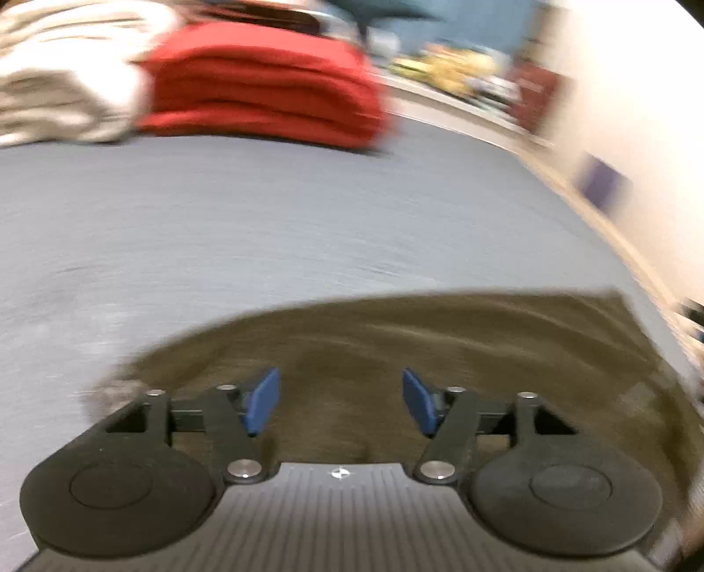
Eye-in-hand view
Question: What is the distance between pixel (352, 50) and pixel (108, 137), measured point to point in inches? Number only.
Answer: 24.0

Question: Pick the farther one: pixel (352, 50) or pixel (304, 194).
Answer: pixel (352, 50)

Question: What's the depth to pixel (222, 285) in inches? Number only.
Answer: 13.3

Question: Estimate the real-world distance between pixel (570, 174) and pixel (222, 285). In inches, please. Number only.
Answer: 70.8

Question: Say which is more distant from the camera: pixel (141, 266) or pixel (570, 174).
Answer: pixel (570, 174)

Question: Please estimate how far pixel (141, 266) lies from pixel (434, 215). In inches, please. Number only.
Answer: 19.2

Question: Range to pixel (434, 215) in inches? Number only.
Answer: 22.6

